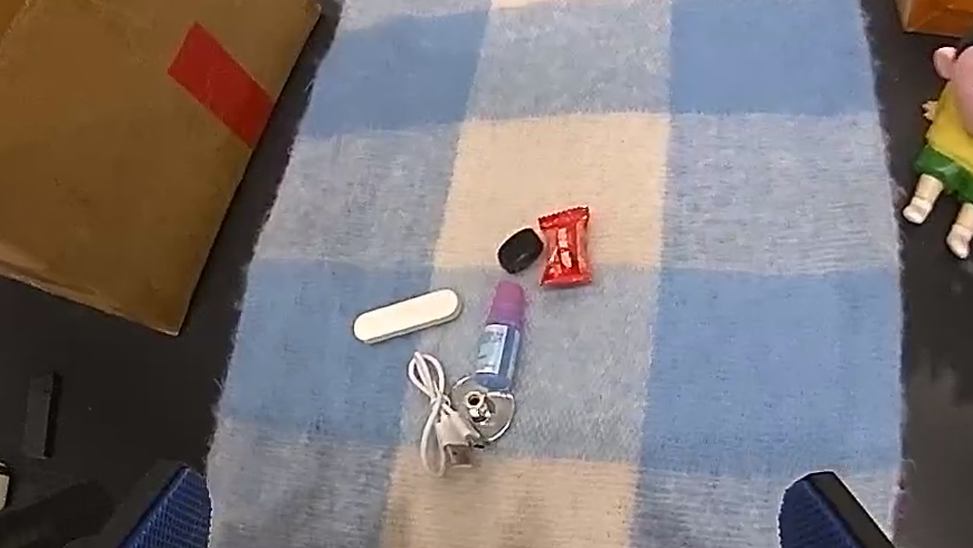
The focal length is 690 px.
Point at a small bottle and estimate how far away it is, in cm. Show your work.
Position in the image: (498, 347)
Edges: (489, 389), (512, 282)
Apparent span = √((512 - 489)² + (389 - 282)²) = 109 px
Actual span ≈ 5.9 cm
Distance from the camera = focal length · actual span / apparent span = 690 · 5.9 / 109 = 37.3 cm
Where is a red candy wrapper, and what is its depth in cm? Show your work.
Position in the image: (566, 230)
Edges: (564, 209), (566, 287)
Apparent span = √((566 - 564)² + (287 - 209)²) = 78 px
Actual span ≈ 4.2 cm
Distance from the camera = focal length · actual span / apparent span = 690 · 4.2 / 78 = 37.2 cm
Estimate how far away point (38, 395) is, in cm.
45.0
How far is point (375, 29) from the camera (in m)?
0.486
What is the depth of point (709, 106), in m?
0.383
